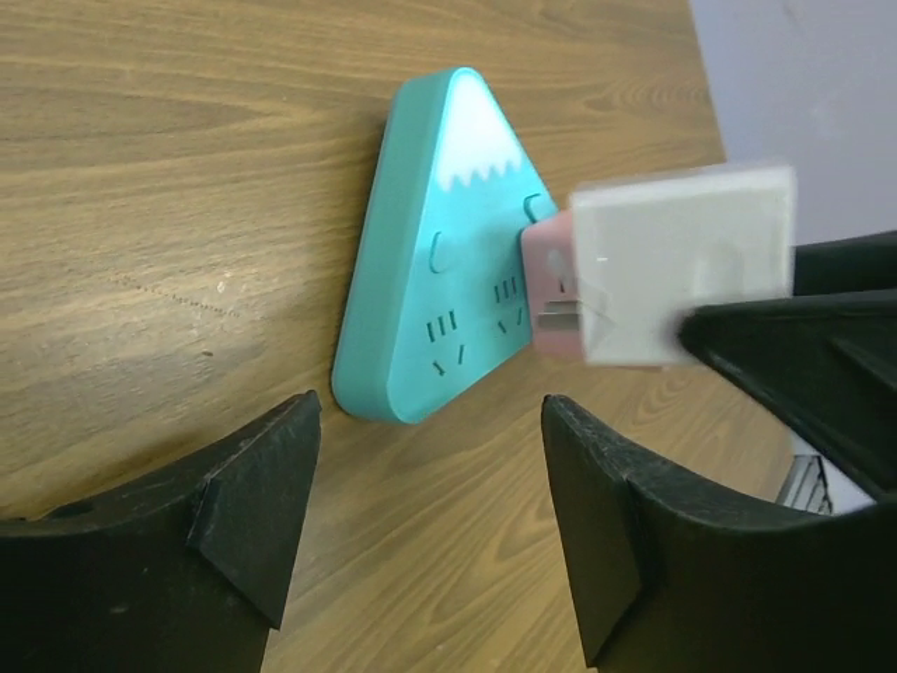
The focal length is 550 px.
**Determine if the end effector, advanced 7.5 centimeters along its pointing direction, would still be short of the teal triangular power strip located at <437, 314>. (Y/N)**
N.

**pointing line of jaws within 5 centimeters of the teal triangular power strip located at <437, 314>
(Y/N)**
Y.

